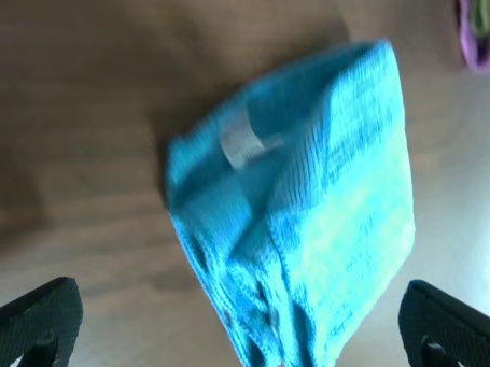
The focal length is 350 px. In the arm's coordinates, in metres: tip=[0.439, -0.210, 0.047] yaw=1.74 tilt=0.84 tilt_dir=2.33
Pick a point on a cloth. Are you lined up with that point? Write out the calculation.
Cloth: pixel (293, 222)
Spot straight below the gripper: (137, 255)
Offset right in the picture ~ 0.043 m
Offset up in the picture ~ 0.015 m
Picture right, in the arm's axes = (cos(yaw), sin(yaw)) = (cos(1.74), sin(1.74)) = (-0.168, 0.986)
Picture up, in the arm's axes = (-sin(yaw), cos(yaw)) = (-0.986, -0.168)
Move = offset right * picture right + offset up * picture up = 0.043 * (-0.168, 0.986) + 0.015 * (-0.986, -0.168) = (-0.022, 0.040) m
Target = tip + move = (0.439, -0.210) + (-0.022, 0.040) = (0.417, -0.170) m
Length of the move = sqrt((-0.022)**2 + 0.040**2) = 0.046 m
Lined up (within 0.02 m)? 0.046 >= 0.02, so no
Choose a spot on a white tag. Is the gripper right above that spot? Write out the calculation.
White tag: pixel (242, 146)
Spot straight below the gripper: (137, 255)
Offset right in the picture ~ 0.042 m
Offset up in the picture ~ 0.044 m
Picture right, in the arm's axes = (cos(yaw), sin(yaw)) = (cos(1.74), sin(1.74)) = (-0.168, 0.986)
Picture up, in the arm's axes = (-sin(yaw), cos(yaw)) = (-0.986, -0.168)
Move = offset right * picture right + offset up * picture up = 0.042 * (-0.168, 0.986) + 0.044 * (-0.986, -0.168) = (-0.050, 0.034) m
Target = tip + move = (0.439, -0.210) + (-0.050, 0.034) = (0.389, -0.176) m
Length of the move = sqrt((-0.050)**2 + 0.034**2) = 0.060 m
Lined up (within 0.02 m)? 0.060 >= 0.02, so no
